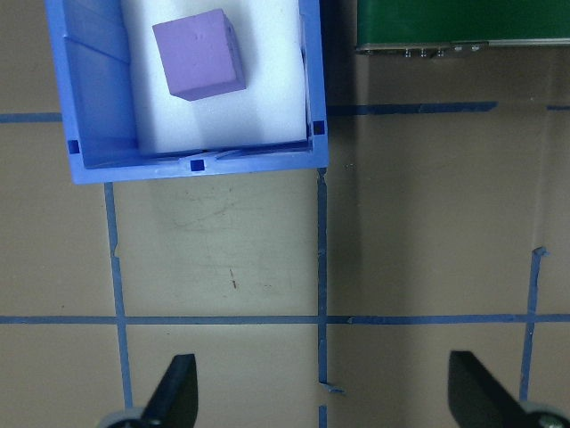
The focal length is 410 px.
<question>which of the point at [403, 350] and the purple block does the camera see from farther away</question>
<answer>the point at [403, 350]</answer>
